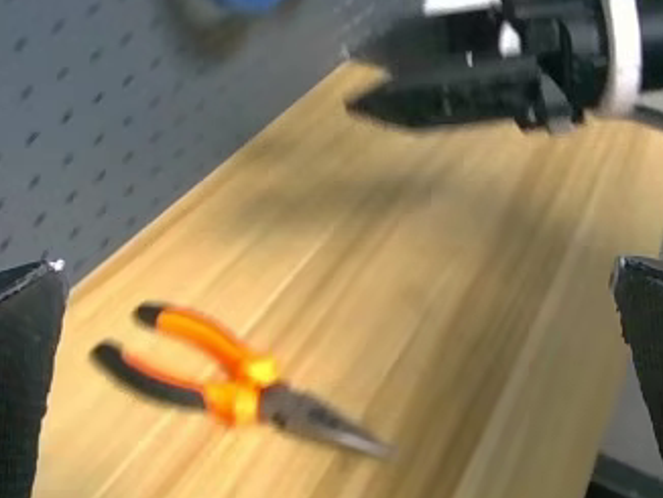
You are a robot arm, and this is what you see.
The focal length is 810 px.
### What's the distance to pixel (216, 293) from the camera position?
454mm

### What's the distance to pixel (330, 246) from the camera position?
498mm

### What's the distance to pixel (348, 171) from the camera position?
560mm

### What's the distance to pixel (216, 240) from the camera position?
486mm

### What's the distance to pixel (143, 372) from the camera position?
395mm

### What's the distance to pixel (33, 234) from the camera position?
389mm

### Quick one: depth of pixel (177, 316)?
424mm

